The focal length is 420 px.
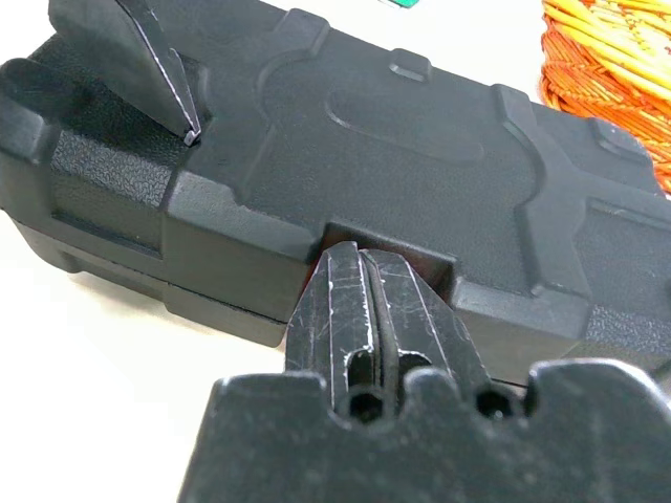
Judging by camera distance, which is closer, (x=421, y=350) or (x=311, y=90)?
(x=421, y=350)

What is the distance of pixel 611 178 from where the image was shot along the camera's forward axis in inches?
6.40

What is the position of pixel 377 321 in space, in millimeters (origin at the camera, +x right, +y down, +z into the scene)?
(8, 12, 71)

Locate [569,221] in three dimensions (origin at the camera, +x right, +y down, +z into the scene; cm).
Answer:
(8.0, -0.9, 13.7)

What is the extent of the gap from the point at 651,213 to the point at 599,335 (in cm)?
6.8

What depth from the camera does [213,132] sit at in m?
0.12

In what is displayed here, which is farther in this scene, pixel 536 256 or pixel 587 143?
pixel 587 143

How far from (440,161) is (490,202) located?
0.071 ft

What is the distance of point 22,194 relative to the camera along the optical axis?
0.375 ft

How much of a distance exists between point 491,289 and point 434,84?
0.10 metres

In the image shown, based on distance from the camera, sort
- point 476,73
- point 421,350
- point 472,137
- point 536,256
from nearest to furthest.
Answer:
point 421,350
point 536,256
point 472,137
point 476,73

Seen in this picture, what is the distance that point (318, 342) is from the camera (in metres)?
0.07

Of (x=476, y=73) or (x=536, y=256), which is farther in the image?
(x=476, y=73)

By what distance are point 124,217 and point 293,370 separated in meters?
0.08

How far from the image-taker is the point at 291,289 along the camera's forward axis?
0.12 m

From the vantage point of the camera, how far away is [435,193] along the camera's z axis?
129mm

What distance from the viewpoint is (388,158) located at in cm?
13.4

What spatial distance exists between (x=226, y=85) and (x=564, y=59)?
247mm

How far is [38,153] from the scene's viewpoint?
0.10 m

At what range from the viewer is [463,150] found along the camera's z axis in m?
0.15

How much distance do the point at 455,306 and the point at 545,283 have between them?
0.03 m

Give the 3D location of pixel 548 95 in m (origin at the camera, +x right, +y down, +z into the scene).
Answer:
(0.162, -0.114, 0.305)

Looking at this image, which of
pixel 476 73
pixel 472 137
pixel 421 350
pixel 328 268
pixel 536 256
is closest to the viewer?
pixel 421 350
